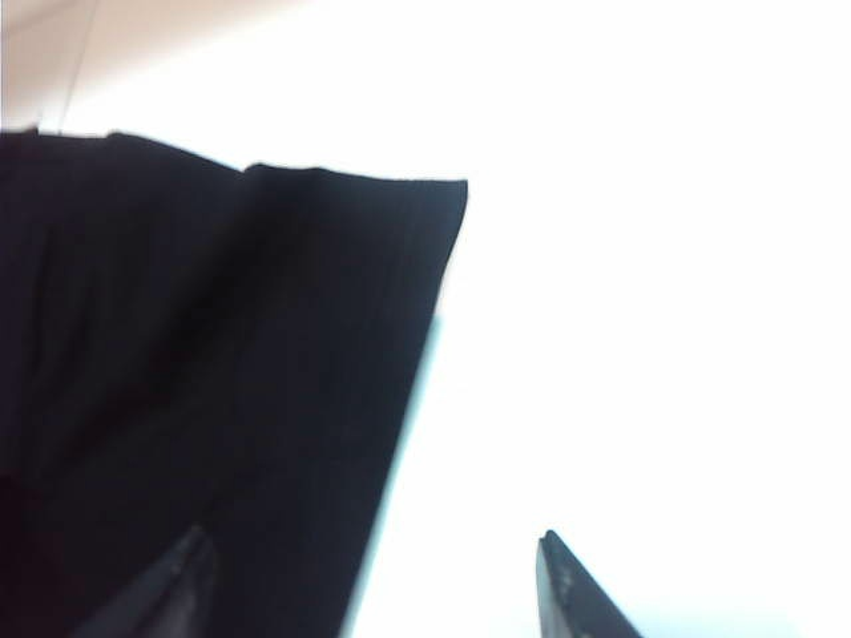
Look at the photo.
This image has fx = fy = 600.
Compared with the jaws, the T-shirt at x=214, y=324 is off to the left.
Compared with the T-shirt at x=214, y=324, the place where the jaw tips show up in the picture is lower.
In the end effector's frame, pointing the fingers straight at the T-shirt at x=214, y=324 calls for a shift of 0.063 m left and 0.021 m down.
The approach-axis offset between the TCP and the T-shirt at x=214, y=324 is 0.099 m.
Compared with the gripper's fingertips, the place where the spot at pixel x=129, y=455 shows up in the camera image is higher.
